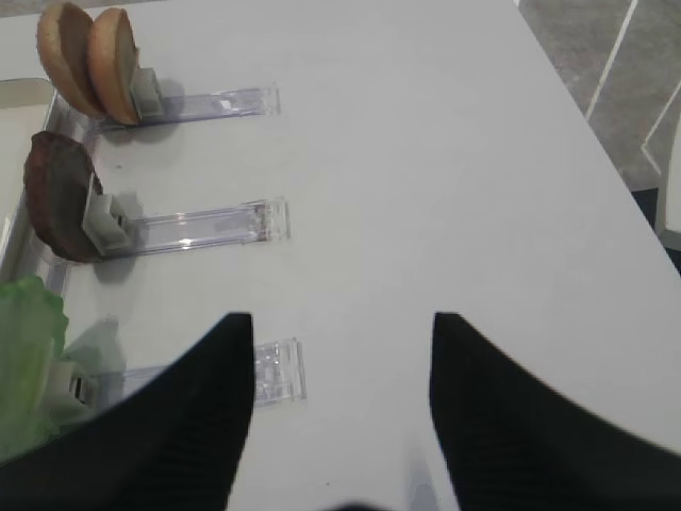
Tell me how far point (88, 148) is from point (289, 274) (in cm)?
23.4

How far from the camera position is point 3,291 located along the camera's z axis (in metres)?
0.280

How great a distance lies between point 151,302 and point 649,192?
1342 millimetres

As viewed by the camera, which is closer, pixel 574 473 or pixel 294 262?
pixel 574 473

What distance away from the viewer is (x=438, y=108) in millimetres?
480

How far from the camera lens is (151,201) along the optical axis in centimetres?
42.7

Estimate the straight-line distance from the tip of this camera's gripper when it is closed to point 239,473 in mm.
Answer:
217

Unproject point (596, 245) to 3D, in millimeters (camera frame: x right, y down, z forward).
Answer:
(185, 5, 383)

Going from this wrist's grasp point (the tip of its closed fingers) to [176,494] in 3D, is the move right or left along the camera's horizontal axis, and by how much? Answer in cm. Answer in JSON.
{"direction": "left", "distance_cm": 2.1}

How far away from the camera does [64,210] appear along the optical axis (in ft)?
1.109

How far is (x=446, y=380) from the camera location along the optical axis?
0.351 ft

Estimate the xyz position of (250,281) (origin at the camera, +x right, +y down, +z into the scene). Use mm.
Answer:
(-68, 31, 377)

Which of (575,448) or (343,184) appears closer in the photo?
(575,448)

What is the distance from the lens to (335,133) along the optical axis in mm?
466

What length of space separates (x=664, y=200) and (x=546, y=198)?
161mm

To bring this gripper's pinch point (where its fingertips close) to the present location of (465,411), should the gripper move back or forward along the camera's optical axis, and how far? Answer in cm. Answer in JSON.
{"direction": "back", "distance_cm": 2.7}

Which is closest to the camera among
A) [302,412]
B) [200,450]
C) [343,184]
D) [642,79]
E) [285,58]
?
[200,450]

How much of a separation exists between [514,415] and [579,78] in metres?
1.910

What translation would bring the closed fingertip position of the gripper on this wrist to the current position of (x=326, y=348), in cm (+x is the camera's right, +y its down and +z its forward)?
(-1.1, 4.7, 22.1)

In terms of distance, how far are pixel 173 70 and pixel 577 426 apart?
540mm

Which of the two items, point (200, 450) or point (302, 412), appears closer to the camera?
point (200, 450)

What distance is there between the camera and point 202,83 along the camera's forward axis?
0.518 metres

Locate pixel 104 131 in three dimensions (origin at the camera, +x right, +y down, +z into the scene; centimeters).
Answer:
(-21.9, -9.9, 48.1)

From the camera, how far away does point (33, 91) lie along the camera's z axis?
0.498m

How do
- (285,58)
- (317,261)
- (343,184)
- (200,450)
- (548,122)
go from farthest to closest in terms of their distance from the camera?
(285,58) > (548,122) > (343,184) > (317,261) > (200,450)

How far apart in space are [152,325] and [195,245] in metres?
0.069

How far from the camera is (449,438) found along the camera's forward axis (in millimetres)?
107
